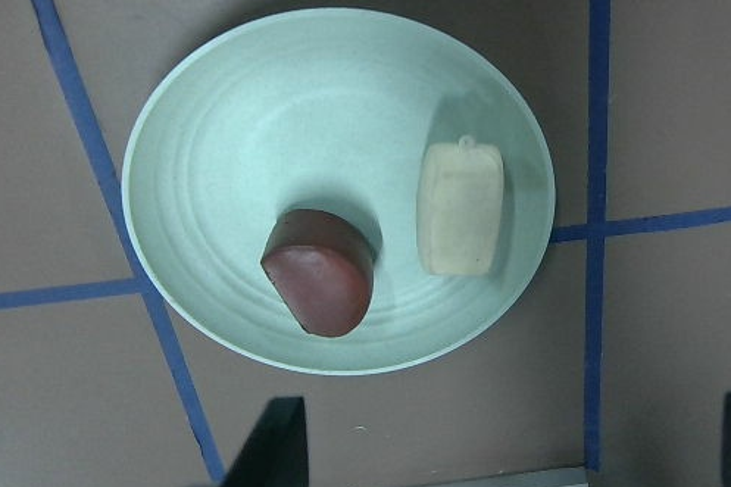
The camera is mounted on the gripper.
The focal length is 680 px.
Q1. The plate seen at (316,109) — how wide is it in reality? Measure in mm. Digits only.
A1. 195

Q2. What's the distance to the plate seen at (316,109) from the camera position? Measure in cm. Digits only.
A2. 31.7

